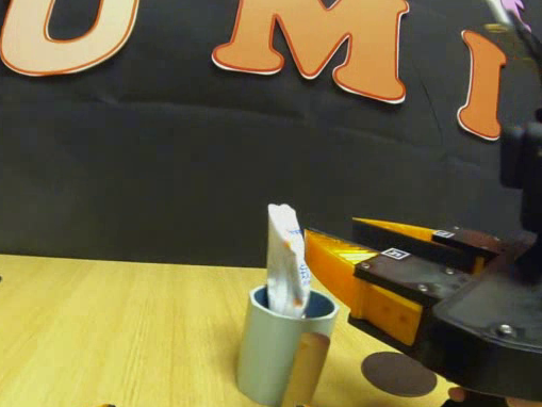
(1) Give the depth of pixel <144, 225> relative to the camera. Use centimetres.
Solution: 61.2 cm
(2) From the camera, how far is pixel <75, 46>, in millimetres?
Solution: 489 mm
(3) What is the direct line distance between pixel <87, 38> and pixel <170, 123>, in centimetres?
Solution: 25.0 cm
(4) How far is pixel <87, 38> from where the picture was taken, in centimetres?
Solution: 49.2 cm
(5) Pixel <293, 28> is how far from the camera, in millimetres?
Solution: 576 mm
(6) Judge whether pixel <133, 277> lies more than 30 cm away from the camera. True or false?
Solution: True
